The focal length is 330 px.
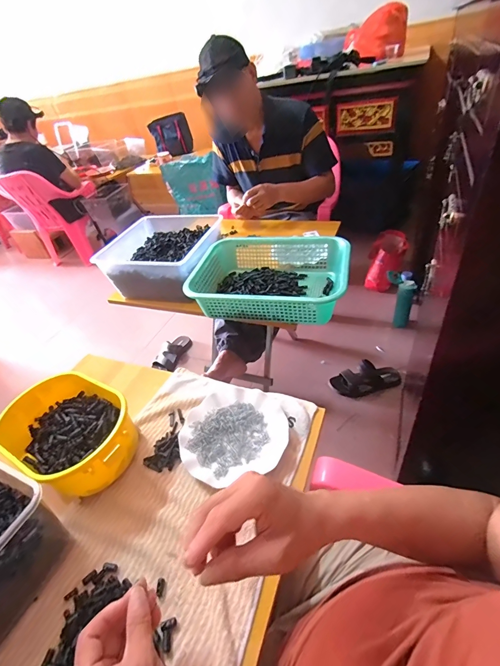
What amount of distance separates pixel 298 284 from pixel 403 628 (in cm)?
72.1

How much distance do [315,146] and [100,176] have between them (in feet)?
5.856

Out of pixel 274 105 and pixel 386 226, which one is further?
pixel 386 226

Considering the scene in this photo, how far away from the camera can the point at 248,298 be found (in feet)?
2.455

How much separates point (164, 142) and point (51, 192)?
875mm

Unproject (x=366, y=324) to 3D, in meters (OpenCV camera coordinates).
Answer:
(0.519, -0.039, 1.460)

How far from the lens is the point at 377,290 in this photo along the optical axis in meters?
1.626

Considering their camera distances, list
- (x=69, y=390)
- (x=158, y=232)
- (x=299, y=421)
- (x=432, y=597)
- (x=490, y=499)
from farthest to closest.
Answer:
(x=158, y=232) → (x=69, y=390) → (x=299, y=421) → (x=490, y=499) → (x=432, y=597)

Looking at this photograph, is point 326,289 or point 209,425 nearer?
point 209,425

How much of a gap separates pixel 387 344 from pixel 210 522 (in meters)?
1.275

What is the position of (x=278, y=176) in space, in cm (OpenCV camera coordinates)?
(11.4, -62.0, 129.9)

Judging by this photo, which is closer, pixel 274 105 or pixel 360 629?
pixel 360 629

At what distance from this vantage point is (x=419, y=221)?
64.61 inches

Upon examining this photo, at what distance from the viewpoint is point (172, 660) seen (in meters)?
0.370

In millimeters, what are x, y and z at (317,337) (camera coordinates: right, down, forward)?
(301, 18, 1465)

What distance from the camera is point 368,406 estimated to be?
1129 mm

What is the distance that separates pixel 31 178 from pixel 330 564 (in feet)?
8.201

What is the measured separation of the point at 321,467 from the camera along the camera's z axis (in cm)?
52.2

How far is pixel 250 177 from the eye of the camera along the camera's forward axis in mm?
1340

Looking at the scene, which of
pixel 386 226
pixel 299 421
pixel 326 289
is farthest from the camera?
pixel 386 226

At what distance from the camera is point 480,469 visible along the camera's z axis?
54.5 centimetres

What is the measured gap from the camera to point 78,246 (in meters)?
2.396

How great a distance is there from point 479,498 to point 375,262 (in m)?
1.317
